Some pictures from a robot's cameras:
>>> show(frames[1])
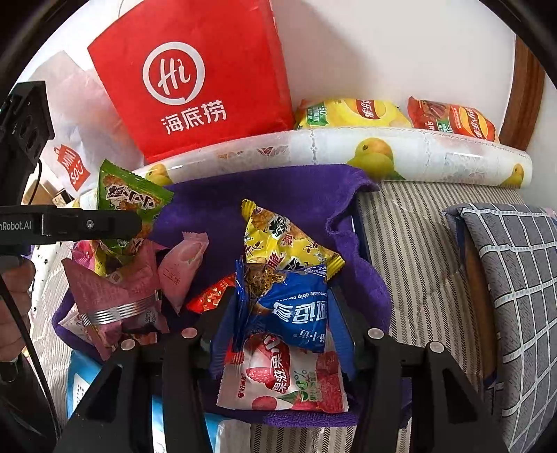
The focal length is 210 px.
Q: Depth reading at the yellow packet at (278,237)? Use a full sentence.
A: The yellow packet at (278,237) appears at a camera distance of 14.4 cm.
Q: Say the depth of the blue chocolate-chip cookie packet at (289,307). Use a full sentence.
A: The camera depth at the blue chocolate-chip cookie packet at (289,307) is 10.6 cm.
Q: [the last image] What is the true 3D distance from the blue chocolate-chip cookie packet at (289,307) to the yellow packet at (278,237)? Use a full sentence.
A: As the crow flies, the blue chocolate-chip cookie packet at (289,307) to the yellow packet at (278,237) is 5.2 cm.
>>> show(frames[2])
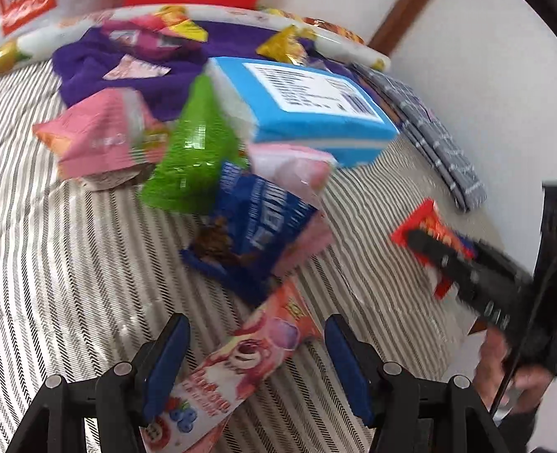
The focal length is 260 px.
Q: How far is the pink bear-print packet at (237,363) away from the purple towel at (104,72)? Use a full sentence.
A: The pink bear-print packet at (237,363) and the purple towel at (104,72) sit about 23.7 cm from each other.
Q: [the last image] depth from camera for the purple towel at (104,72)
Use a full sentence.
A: The range from the camera to the purple towel at (104,72) is 14.9 cm.
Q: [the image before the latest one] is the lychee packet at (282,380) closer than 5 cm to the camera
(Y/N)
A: N.
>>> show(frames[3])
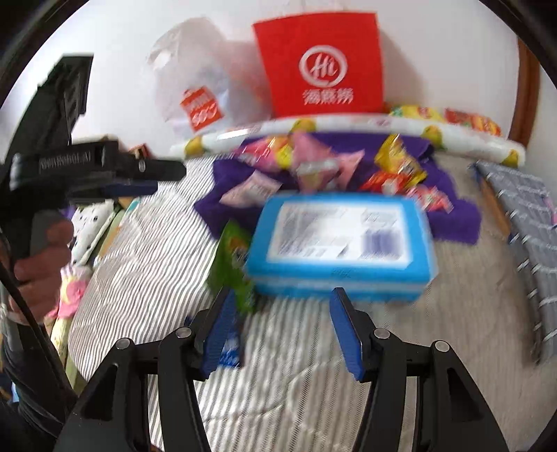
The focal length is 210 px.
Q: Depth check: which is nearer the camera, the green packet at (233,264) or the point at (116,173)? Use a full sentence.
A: When the green packet at (233,264) and the point at (116,173) are compared by distance to the camera, the closer is the point at (116,173).
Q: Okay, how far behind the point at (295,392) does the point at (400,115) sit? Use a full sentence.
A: Relative to the point at (295,392), the point at (400,115) is further back by 20.4 cm.
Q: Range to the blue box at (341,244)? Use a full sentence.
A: The z-distance from the camera to the blue box at (341,244) is 16.8 cm.
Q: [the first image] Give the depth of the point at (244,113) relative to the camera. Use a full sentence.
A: The point at (244,113) is at a depth of 21.3 cm.
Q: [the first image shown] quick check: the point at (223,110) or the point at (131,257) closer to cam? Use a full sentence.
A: Of the point at (223,110) and the point at (131,257), the one in front from the camera's view is the point at (131,257).
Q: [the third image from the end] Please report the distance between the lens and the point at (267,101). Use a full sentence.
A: From where the picture was taken, the point at (267,101) is about 20.1 cm away.
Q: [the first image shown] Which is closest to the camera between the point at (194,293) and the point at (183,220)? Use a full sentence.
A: Looking at the point at (194,293) and the point at (183,220), what sits nearer the lens is the point at (194,293).
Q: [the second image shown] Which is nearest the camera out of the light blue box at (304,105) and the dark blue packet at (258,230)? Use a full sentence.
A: Depth-wise, of the light blue box at (304,105) and the dark blue packet at (258,230), the nearer is the dark blue packet.
